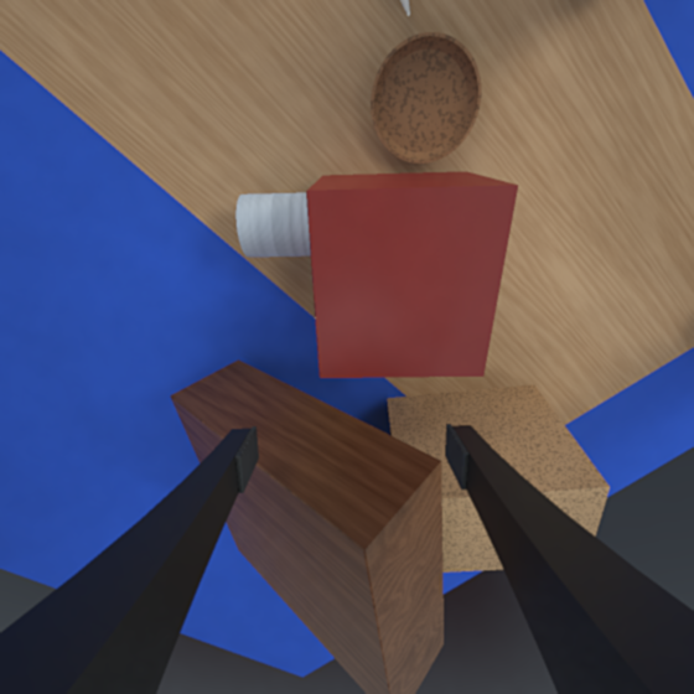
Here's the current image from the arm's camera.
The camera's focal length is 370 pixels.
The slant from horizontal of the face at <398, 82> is 0 degrees.
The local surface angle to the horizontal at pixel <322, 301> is 0 degrees.
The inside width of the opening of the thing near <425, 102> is 48 mm.
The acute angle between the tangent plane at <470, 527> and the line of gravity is 90 degrees.
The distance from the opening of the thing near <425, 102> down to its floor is 6 mm.
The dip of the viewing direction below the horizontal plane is 61 degrees.
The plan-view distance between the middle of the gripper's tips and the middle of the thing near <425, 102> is 121 mm.
